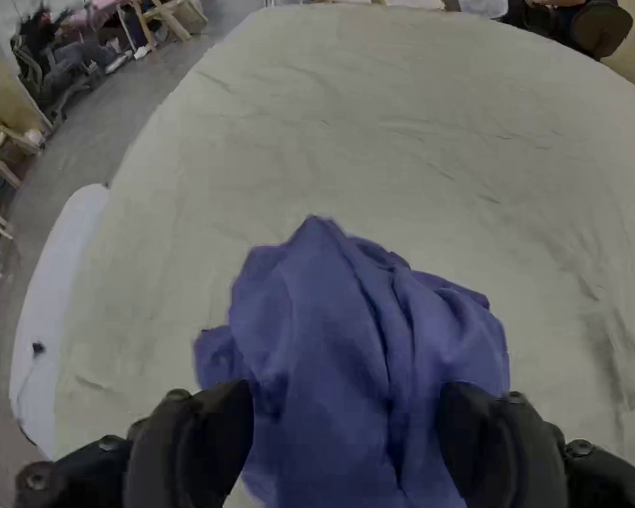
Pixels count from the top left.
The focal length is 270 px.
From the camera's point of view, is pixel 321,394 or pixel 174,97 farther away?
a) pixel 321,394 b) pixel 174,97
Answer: b)
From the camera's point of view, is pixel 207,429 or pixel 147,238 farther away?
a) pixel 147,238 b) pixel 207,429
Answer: a)
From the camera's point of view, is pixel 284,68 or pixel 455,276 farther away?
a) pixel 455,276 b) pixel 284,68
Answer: b)
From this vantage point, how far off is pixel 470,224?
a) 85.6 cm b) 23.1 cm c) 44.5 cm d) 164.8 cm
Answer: b)
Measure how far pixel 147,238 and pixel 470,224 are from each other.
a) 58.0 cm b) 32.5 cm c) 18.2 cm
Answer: b)
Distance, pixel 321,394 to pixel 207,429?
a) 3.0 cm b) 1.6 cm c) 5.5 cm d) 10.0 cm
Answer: c)
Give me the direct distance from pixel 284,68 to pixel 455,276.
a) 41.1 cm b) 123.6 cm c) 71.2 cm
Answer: a)
